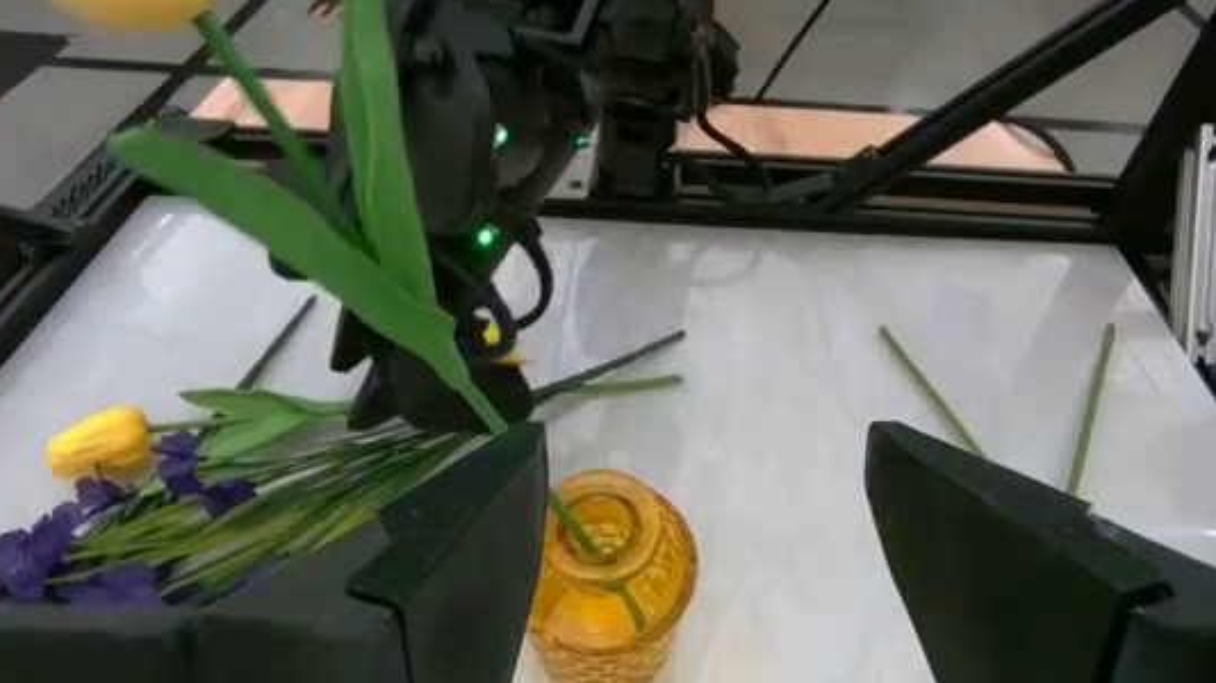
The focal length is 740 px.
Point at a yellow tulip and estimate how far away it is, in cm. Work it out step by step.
Position in the image: (101, 447)
Edge pixels: (99, 413), (99, 472)
Apparent span = 472 - 413 = 59 px
Actual span ≈ 3.0 cm
Distance from the camera = focal length * actual span / apparent span = 740 * 3.0 / 59 = 37.6 cm
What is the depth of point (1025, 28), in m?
2.891
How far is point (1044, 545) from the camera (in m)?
0.069
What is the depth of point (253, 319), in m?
0.464
